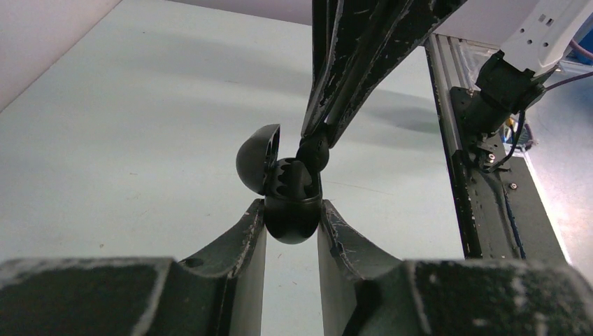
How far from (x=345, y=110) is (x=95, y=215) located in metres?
0.379

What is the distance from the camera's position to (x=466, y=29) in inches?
28.50

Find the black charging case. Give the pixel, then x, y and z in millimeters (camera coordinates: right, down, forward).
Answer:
[290, 220], at (-3, 21, 119)

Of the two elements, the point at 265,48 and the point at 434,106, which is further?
the point at 265,48

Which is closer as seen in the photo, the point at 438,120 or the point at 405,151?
the point at 405,151

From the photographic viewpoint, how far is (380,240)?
1.312ft

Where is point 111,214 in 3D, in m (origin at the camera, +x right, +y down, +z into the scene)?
(-0.239, 0.059, 0.381)

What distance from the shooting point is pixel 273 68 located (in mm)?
592

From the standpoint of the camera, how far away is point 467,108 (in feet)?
1.751

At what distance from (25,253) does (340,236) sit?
0.416 meters

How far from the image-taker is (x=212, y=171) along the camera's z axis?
436mm

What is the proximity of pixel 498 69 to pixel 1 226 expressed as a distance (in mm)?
694

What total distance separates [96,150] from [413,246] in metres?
0.468

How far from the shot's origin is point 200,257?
7.9 centimetres

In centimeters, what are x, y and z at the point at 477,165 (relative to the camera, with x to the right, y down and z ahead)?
(29.4, -0.5, 49.0)

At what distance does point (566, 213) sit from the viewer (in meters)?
0.457

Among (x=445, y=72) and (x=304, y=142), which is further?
(x=445, y=72)

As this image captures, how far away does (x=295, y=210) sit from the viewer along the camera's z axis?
0.118 metres
